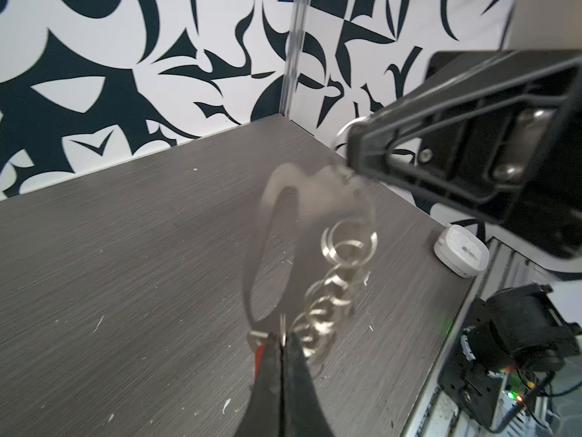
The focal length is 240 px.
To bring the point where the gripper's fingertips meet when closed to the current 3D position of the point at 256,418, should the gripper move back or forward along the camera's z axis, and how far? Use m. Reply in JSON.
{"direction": "back", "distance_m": 0.039}

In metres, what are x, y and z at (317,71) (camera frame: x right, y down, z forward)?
(0.083, -0.437, 0.761)

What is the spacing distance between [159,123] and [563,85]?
2.310 feet

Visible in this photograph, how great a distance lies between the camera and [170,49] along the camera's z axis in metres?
0.535

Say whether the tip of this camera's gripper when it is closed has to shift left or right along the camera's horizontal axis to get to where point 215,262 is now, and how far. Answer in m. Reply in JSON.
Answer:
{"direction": "left", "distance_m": 0.133}

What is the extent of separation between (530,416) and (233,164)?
0.691 meters

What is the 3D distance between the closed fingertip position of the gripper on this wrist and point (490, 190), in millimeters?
112

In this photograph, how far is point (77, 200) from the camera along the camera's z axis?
480 mm

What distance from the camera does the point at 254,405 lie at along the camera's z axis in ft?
0.199

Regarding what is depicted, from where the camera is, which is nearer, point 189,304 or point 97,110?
point 189,304

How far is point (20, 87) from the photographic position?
0.403 metres

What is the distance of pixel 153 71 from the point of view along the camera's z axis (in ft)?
1.760

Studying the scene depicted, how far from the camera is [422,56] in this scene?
22.16 inches

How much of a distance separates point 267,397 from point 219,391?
328 millimetres

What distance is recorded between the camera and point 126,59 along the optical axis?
487 mm

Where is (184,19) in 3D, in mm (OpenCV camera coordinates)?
(-240, -418, 522)

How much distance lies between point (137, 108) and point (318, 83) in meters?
0.530

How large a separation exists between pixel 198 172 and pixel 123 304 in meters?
0.324

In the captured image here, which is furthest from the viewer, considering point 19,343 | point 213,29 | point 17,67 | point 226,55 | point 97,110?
point 226,55

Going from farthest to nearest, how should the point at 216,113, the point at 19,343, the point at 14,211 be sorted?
the point at 216,113 > the point at 14,211 > the point at 19,343

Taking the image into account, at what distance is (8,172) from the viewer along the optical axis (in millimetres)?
454

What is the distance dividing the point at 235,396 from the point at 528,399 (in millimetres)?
417

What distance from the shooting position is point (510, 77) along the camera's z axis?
0.090 m

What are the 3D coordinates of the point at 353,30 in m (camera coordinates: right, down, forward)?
(0.165, -0.468, 0.640)

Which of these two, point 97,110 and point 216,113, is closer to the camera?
point 97,110

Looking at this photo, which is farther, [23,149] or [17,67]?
[23,149]

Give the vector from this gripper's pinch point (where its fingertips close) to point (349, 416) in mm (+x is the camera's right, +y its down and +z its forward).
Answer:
(82, 198, 242)
